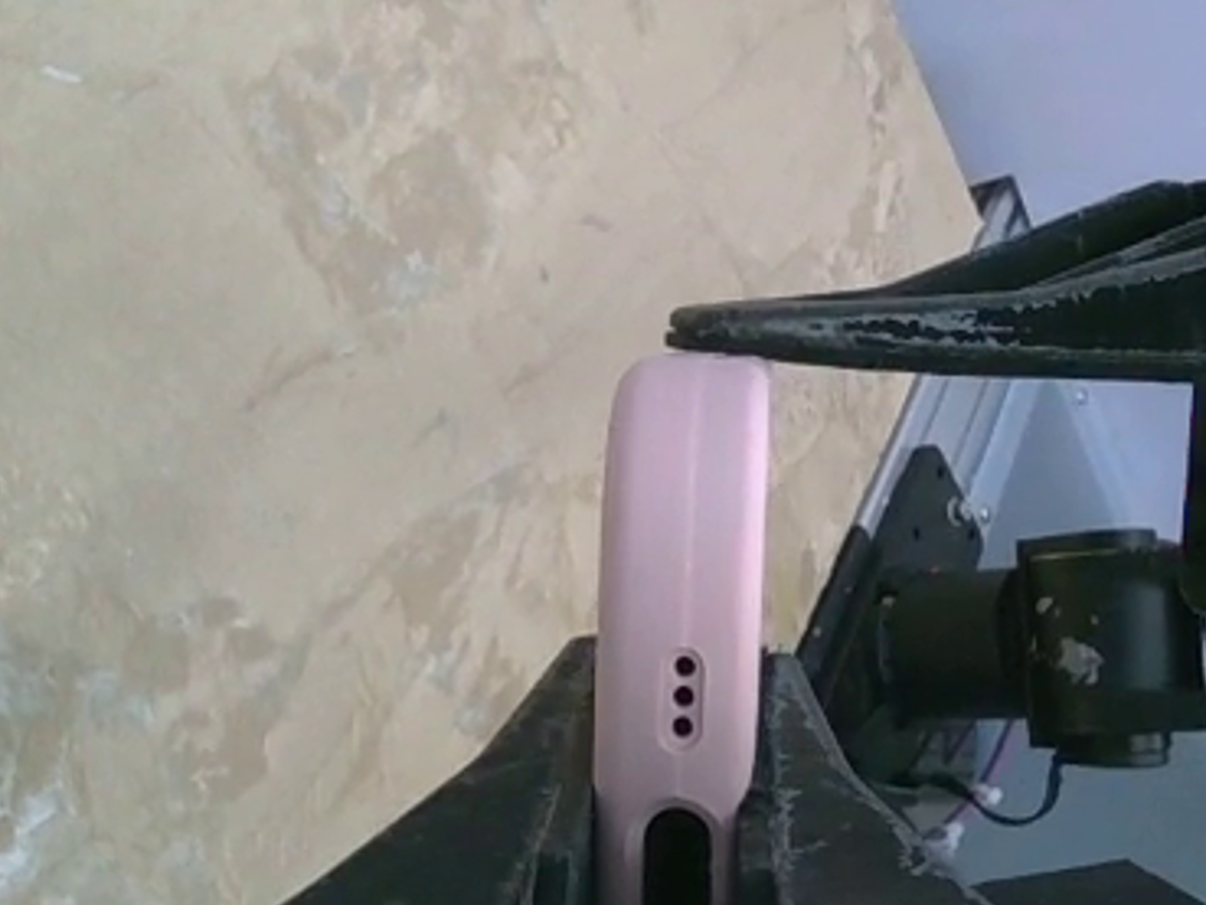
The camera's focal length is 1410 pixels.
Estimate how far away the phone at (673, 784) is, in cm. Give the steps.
Physical span ≈ 1.1 cm
Edge pixels: (596, 781), (747, 788)
Span in the image = √((747 - 596)² + (788 - 781)²) = 151 px
Depth = focal length · physical span / span in the image = 1410 · 1.1 / 151 = 10.3 cm
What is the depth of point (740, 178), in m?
0.568
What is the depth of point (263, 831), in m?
0.346
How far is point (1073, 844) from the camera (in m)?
0.721
